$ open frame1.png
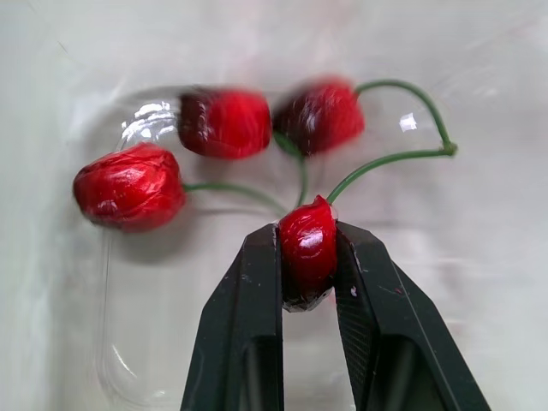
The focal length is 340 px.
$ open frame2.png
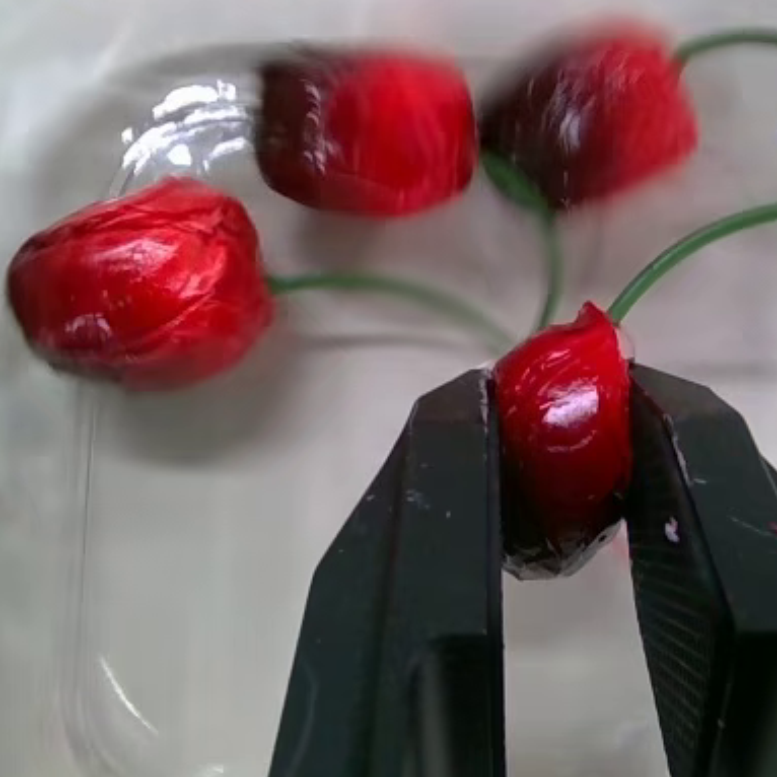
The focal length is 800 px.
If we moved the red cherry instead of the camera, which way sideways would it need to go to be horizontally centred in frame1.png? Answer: Right.
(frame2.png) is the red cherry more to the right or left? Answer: Left.
